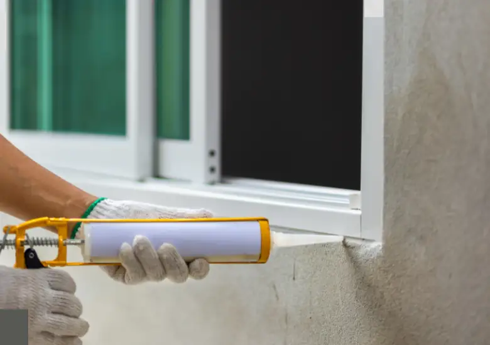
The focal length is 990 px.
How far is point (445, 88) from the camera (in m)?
1.157
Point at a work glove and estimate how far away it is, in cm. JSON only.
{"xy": [143, 249], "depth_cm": 109.5}
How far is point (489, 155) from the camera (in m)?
1.136
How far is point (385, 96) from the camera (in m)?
1.199
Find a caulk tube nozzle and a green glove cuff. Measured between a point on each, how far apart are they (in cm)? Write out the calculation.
Caulk tube nozzle: at (300, 239), depth ≈ 129.2 cm
Green glove cuff: at (85, 216), depth ≈ 123.5 cm
Offset in the image plane ≈ 27.4 cm
Depth offset = 129.2 − 123.5 = 5.7 cm
Total distance = √(offset in the image plane² + depth offset²) = √(27.4² + 5.7²) = 28.0 cm
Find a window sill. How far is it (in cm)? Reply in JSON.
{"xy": [239, 202], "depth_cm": 139.7}
